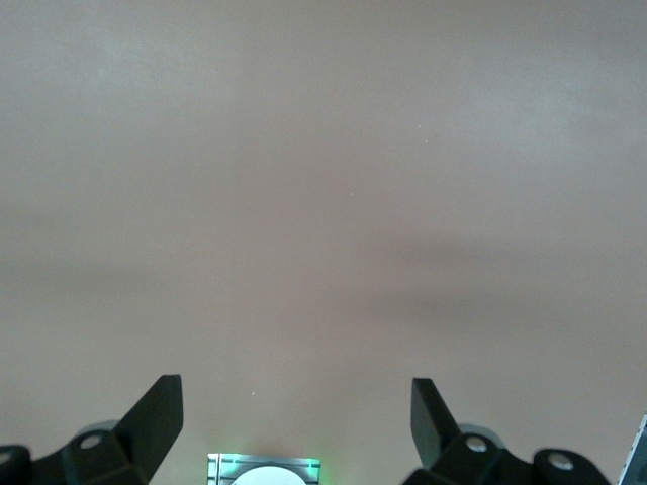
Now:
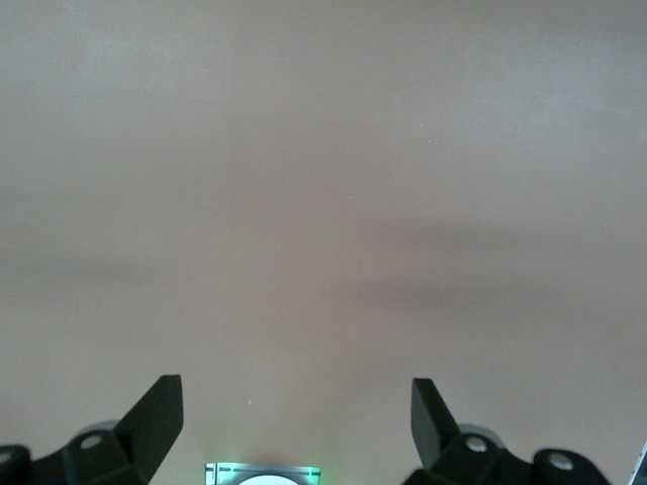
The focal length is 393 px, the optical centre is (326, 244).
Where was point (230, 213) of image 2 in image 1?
[237, 208]
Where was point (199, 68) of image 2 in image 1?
[210, 70]
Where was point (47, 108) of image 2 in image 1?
[65, 107]
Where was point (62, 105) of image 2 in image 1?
[80, 104]
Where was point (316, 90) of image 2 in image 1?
[320, 92]
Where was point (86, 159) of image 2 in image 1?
[101, 155]
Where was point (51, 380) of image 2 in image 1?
[60, 370]
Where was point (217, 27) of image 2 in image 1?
[228, 32]
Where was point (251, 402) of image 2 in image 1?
[253, 394]
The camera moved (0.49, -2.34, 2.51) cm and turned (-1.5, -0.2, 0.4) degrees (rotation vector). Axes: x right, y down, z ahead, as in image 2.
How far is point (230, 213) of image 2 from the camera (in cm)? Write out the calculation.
In image 1: (237, 208)
Lens distortion: small
Corrected for the turn = (237, 208) rotated by (1.5, 0.2, -0.4) degrees = (238, 198)
Parallax in y = 198 - 213 = -15 px
Pixels from centre = 198 - 244 = -46 px
Depth = (focal length · move down - pixels from centre · move ahead) / parallax = (393 · (-2.34) - (-46) · 2.51) / (-15) = (-919.62 - (-115.46)) / (-15) = -804.16 / (-15) = 53.6 cm
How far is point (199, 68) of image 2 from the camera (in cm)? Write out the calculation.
In image 1: (210, 70)
Lens distortion: small
Corrected for the turn = (210, 70) rotated by (1.5, 0.2, -0.4) degrees = (209, 59)
Parallax in x = 209 - 199 = 10 px
Pixels from centre = 209 - 326 = -117 px
Depth = (focal length · move right - pixels from centre · move ahead) / parallax = (393 · 0.49 - (-117) · 2.51) / 10 = (192.57 - (-293.67)) / 10 = 486.24 / 10 = 48.6 cm
